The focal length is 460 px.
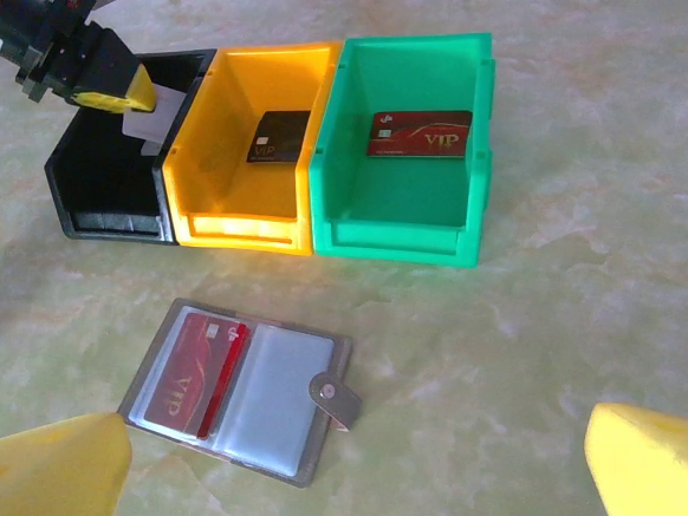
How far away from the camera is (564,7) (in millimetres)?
460

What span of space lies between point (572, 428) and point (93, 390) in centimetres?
35.4

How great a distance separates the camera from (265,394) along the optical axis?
330 mm

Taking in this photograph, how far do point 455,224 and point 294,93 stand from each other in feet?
0.663

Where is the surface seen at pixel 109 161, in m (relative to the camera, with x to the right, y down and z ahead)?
(-0.230, -0.095, 0.449)

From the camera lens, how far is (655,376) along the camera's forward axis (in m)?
0.288

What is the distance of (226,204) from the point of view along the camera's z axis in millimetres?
423

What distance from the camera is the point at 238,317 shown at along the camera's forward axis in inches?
14.69

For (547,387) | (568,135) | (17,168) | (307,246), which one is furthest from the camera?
(17,168)

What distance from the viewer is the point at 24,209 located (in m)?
0.492

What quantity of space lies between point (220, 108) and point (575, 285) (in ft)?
1.077

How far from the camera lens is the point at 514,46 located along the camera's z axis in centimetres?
44.9

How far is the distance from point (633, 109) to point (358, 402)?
0.335m

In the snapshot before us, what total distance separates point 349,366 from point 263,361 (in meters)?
0.064

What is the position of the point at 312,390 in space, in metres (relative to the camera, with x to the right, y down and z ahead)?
(-0.020, 0.086, 0.301)

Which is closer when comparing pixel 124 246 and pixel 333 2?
pixel 124 246

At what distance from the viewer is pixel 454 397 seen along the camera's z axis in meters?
0.309

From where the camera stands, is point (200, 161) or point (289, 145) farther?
point (289, 145)

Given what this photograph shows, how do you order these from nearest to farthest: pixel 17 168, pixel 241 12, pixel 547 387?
pixel 547 387 → pixel 17 168 → pixel 241 12

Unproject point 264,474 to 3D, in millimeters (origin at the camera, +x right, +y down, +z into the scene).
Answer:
(-53, 145, 309)

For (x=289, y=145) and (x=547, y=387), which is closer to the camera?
(x=547, y=387)

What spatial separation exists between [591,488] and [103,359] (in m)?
0.367

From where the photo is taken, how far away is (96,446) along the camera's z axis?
0.277 ft
